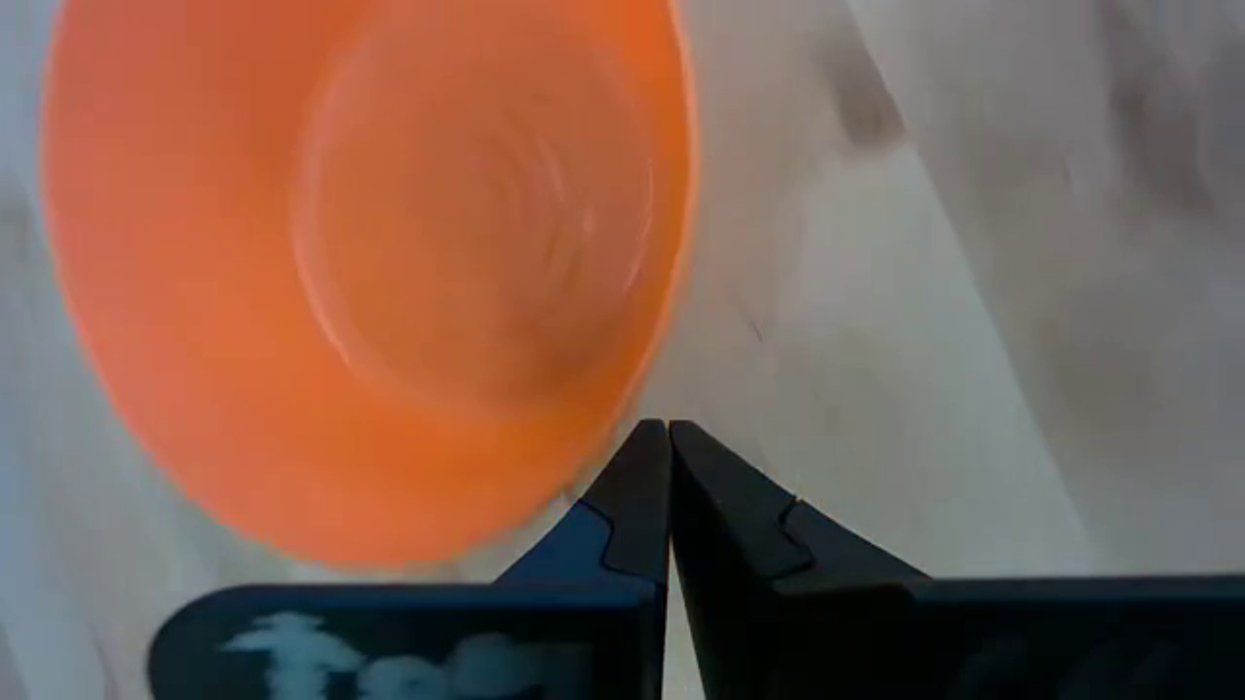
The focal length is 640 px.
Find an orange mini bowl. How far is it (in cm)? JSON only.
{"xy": [370, 181], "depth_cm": 13.4}
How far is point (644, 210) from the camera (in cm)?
11.9
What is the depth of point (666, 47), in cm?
11.6
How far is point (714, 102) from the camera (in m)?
0.118
